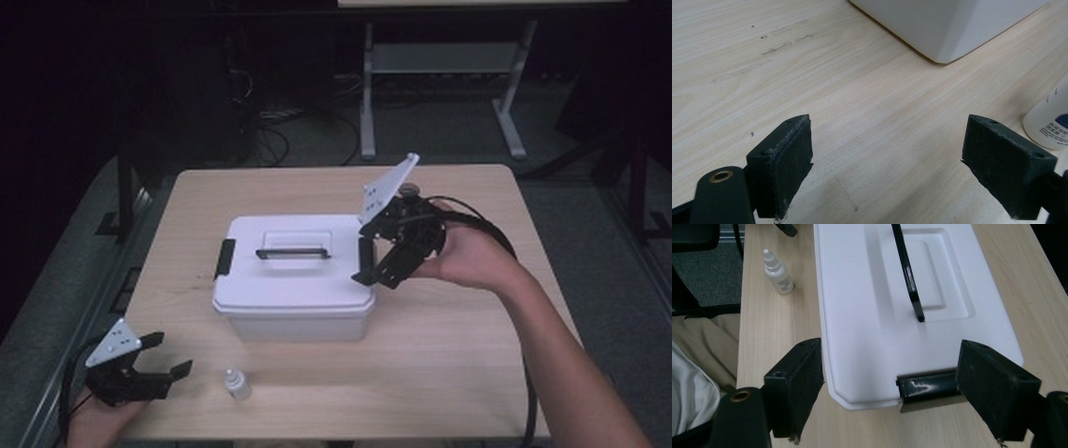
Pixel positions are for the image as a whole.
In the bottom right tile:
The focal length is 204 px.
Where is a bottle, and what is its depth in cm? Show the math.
Pixel: (779, 273)
Edges: (767, 277), (785, 266)
Size in the image = √((785 - 767)² + (277 - 266)²) = 21 px
Actual size ≈ 2.9 cm
Depth = focal length × actual size / size in the image = 204 × 2.9 / 21 = 28.2 cm
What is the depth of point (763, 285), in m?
0.343
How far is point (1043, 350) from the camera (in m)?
0.353
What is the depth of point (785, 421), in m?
0.068
